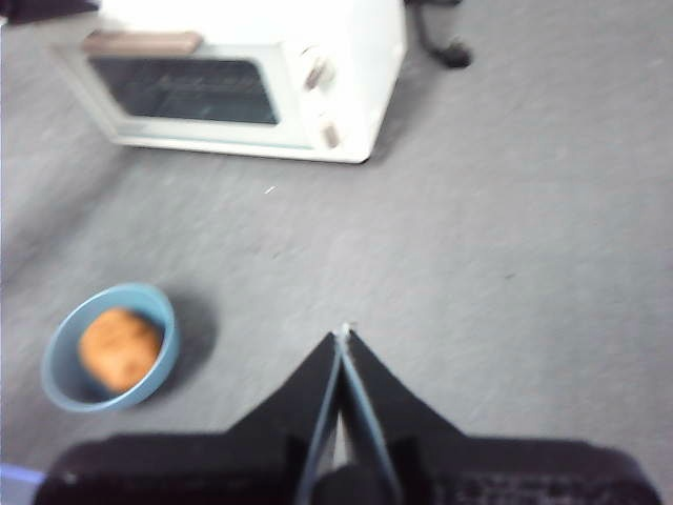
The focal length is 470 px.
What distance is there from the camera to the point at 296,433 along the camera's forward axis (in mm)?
78

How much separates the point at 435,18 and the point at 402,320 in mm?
518

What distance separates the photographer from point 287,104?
0.509 meters

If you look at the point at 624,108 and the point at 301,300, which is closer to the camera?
the point at 301,300

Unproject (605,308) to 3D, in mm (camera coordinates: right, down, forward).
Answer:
(238, 53, 437)

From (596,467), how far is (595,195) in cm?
51.9

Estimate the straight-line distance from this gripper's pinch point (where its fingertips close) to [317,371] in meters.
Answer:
0.032

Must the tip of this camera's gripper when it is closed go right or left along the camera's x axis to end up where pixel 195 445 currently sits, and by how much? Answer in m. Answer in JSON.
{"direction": "left", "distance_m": 0.017}

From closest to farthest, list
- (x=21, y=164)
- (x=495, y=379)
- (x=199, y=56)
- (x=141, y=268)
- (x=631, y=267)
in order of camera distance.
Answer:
(x=495, y=379), (x=631, y=267), (x=199, y=56), (x=141, y=268), (x=21, y=164)

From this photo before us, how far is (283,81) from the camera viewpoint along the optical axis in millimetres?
484

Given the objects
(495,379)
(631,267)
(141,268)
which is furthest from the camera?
(141,268)

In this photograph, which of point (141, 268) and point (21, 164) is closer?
point (141, 268)

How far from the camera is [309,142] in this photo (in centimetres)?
55.2

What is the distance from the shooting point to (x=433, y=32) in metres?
0.721

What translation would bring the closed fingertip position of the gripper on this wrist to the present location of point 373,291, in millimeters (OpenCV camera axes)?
(30, 16, 352)

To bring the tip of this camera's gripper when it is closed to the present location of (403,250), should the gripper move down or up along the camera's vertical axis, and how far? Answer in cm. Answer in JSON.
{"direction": "up", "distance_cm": 2.6}

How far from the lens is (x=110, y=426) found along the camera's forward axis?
45.2 centimetres

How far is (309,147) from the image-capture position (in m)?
0.560

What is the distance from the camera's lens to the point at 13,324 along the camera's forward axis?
0.536 meters

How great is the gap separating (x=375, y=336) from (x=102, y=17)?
417mm

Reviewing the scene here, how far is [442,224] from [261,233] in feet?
0.679

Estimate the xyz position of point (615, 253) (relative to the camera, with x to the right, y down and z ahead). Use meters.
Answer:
(0.265, 0.002, 0.467)

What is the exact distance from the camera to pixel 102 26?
1.583 feet

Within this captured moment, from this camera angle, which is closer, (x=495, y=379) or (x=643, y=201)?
(x=495, y=379)

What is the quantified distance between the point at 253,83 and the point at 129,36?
0.415ft

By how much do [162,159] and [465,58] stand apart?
43.8 centimetres

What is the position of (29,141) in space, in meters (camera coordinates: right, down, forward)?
(-0.479, -0.167, 0.724)
